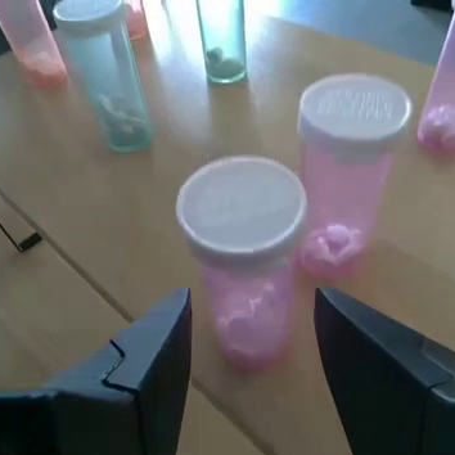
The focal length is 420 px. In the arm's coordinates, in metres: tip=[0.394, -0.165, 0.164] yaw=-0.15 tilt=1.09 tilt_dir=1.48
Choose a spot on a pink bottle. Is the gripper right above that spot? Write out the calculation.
Pink bottle: pixel (242, 257)
Going straight down, the gripper lands at: (260, 301)
Offset right in the image ≈ -0.002 m
Offset up in the image ≈ -0.010 m, ignoring height (the point only appears above the landing spot because of the viewpoint)
Image right, in the arm's axes = (cos(yaw), sin(yaw)) = (cos(-0.15), sin(-0.15)) = (0.989, -0.149)
Image up, in the arm's axes = (-sin(yaw), cos(yaw)) = (0.149, 0.989)
Move = offset right × image right + offset up × image up = -0.002 × (0.989, -0.149) + (-0.010) × (0.149, 0.989) = (-0.003, -0.010) m
New position = tip + move = (0.394, -0.165) + (-0.003, -0.010) = (0.391, -0.175) m
Length of the move = √((-0.003)² + (-0.010)²) = 0.010 m
Lined up (within 0.02 m)? 0.010 < 0.02, so yes
